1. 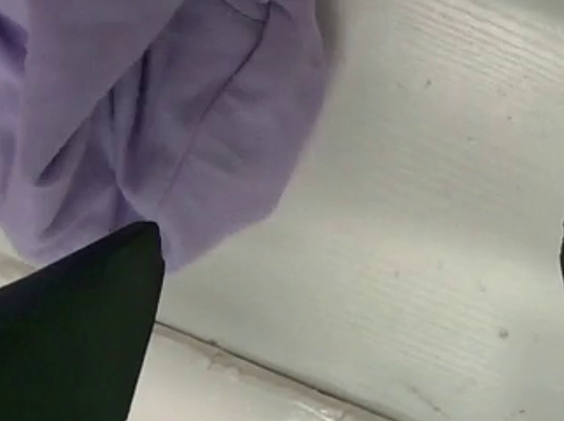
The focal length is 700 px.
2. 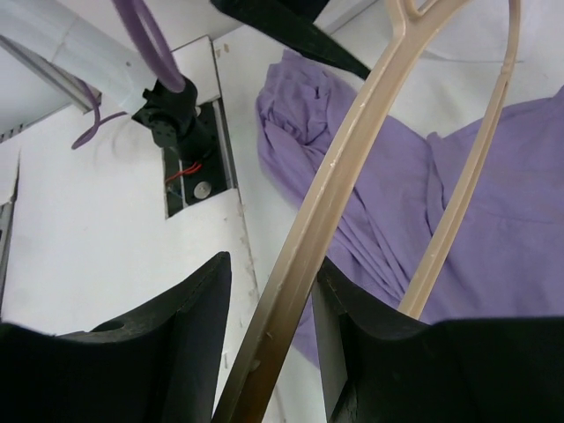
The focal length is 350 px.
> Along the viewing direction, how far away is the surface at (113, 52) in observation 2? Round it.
~16 inches
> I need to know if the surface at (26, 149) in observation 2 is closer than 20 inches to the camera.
No
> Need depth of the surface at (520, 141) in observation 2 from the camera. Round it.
~16 inches
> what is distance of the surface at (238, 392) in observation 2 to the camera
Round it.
~4 inches
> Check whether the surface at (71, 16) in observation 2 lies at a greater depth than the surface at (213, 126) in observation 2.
No
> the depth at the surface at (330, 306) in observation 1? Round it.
~10 inches
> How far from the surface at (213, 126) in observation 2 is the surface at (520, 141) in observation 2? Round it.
~17 inches
